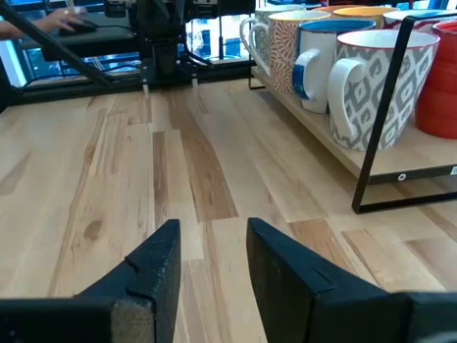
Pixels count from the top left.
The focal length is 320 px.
How far is the mug at [366, 47] in front of your fingers, counting only the direction they point? [cm] Tell me briefly. Answer: Looks like 19.9 centimetres.
What planar move lines the claw up with the mug at [366, 47], no forward motion? [cm] Reply in plain English. Answer: 14.5 centimetres to the right and 6.5 centimetres up to line up with the mug at [366, 47].
